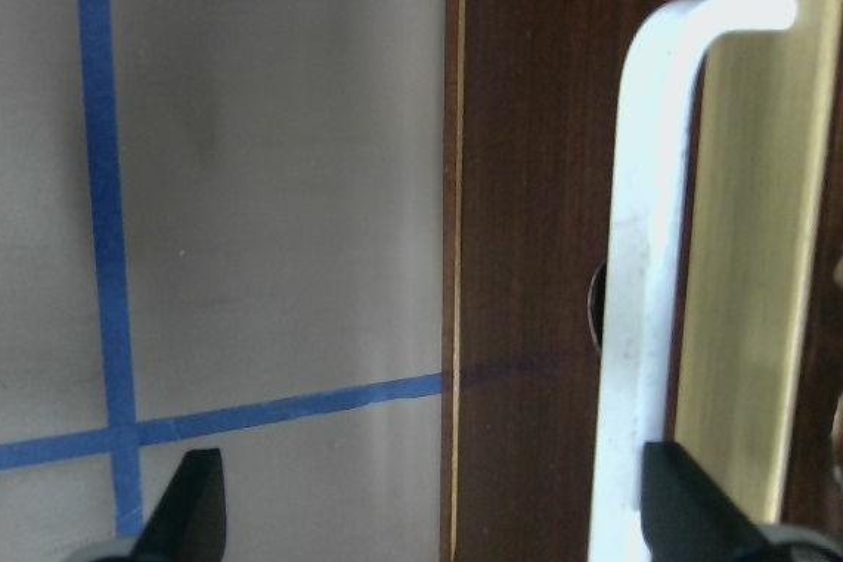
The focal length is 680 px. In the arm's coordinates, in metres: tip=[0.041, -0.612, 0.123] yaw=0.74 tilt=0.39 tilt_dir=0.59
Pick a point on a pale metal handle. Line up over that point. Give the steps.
Pale metal handle: pixel (671, 43)
Spot straight below the gripper: (287, 311)
Gap right in the image ≈ 0.036 m
Gap up in the image ≈ 0.093 m
Image right, in the arm's axes = (cos(yaw), sin(yaw)) = (cos(0.74), sin(0.74)) = (0.738, 0.674)
Image up, in the arm's axes = (-sin(yaw), cos(yaw)) = (-0.674, 0.738)
Move = gap right * image right + gap up * image up = 0.036 * (0.738, 0.674) + 0.093 * (-0.674, 0.738) = (-0.036, 0.093) m
Goal = tip + move = (0.041, -0.612) + (-0.036, 0.093) = (0.005, -0.519) m
Length of the move = sqrt((-0.036)^2 + 0.093^2) = 0.100 m
Lined up before moving (within 0.02 m)? 0.100 >= 0.02, so no
